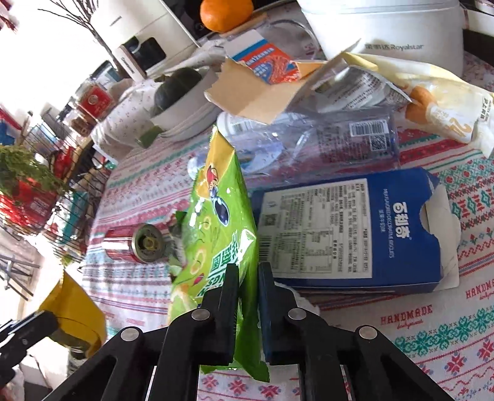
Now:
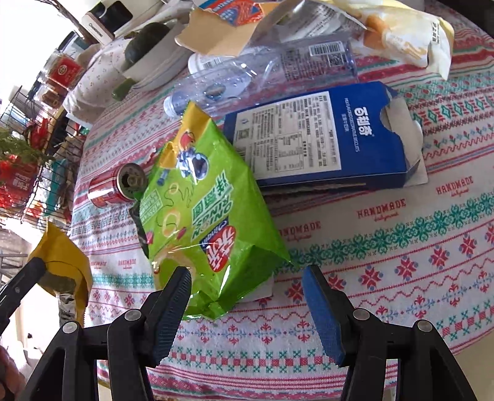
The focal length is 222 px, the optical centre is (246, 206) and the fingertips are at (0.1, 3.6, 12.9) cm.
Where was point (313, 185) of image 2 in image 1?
[339, 290]
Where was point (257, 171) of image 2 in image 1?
[281, 268]
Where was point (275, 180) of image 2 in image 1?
[298, 282]
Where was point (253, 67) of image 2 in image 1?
[286, 139]
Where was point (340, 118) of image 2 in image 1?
[376, 215]
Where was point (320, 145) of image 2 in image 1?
[352, 247]
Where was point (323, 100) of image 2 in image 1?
[360, 189]
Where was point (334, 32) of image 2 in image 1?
[377, 106]
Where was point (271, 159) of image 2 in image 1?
[297, 257]
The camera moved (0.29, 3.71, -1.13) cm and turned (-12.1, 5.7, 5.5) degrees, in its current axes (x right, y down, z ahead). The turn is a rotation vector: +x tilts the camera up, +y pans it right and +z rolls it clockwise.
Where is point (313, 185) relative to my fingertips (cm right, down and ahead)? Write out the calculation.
In image 1: (339, 290)
Lens distortion: too large to triangulate
Estimated depth: about 15.7 cm
Right of the camera: about 4.9 cm
Down from the camera: about -1.5 cm
From the fingertips = (right, down, depth) - fingertips = (4.9, -1.5, 15.7) - (0.1, 3.6, 12.9) = (4.8, -5.1, 2.8) cm
Between the fingers? no
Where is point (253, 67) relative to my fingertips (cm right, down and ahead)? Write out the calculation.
In image 1: (286, 139)
Lens distortion: too large to triangulate
Estimated depth: about 18.1 cm
Right of the camera: about 0.7 cm
Down from the camera: about -13.2 cm
From the fingertips = (right, down, depth) - fingertips = (0.7, -13.2, 18.1) - (0.1, 3.6, 12.9) = (0.6, -16.8, 5.2) cm
Between the fingers? no
